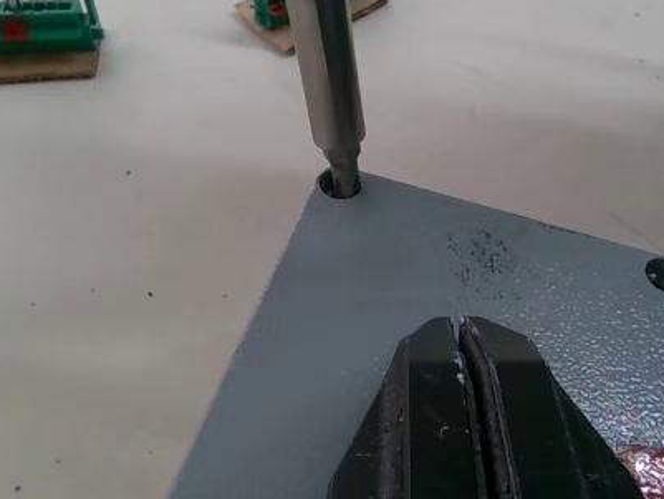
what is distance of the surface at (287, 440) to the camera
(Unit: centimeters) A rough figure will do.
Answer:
10 centimeters.
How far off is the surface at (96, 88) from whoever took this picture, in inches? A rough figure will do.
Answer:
9 inches.
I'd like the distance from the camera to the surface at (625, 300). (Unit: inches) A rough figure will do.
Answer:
4 inches.
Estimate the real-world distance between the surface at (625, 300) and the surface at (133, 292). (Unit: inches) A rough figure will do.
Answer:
5 inches.
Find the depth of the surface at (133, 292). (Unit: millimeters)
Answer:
176 millimeters.
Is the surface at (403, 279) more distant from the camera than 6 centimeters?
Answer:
Yes.
